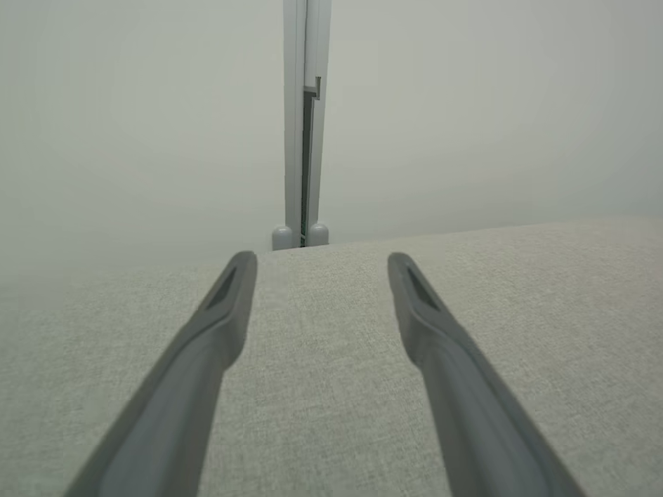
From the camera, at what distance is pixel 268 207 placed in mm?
618

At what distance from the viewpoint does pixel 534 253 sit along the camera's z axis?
0.365 metres

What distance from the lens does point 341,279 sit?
0.306 m

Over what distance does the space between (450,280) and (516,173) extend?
0.527 m

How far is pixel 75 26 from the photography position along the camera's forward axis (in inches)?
16.60

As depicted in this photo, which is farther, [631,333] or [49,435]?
[631,333]

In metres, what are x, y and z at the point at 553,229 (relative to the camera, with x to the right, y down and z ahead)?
(0.283, -0.024, 0.433)

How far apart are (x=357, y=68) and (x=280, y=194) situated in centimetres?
24.3

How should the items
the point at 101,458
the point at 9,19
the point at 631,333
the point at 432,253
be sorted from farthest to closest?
the point at 9,19 > the point at 432,253 > the point at 631,333 > the point at 101,458

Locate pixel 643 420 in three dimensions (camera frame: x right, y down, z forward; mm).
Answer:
(177, 98, 189)

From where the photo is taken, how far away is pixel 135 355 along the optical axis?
0.721 feet

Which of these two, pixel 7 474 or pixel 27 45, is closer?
pixel 7 474

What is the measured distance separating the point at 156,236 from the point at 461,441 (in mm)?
627

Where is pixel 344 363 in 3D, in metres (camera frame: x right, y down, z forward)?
(0.009, 0.073, 0.218)

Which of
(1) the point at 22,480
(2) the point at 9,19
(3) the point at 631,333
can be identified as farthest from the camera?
(2) the point at 9,19

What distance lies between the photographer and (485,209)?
2.438 ft

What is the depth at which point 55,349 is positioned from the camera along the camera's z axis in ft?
0.733

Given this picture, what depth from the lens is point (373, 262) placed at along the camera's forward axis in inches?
13.16

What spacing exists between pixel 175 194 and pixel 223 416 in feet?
1.524

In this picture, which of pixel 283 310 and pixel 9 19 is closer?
pixel 283 310

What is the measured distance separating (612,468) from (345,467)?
13.4 centimetres

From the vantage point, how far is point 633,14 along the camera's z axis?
1.929 ft

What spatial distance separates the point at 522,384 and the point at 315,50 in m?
0.509
